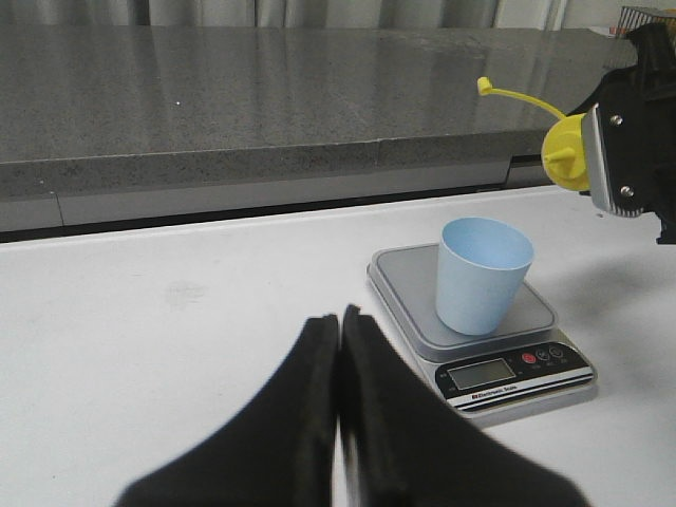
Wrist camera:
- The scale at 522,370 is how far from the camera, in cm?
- About 44.5 cm
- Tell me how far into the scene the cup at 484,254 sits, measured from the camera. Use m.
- About 0.464 m
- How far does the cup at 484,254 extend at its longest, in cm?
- About 10.2 cm
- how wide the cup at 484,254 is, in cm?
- About 6.6 cm
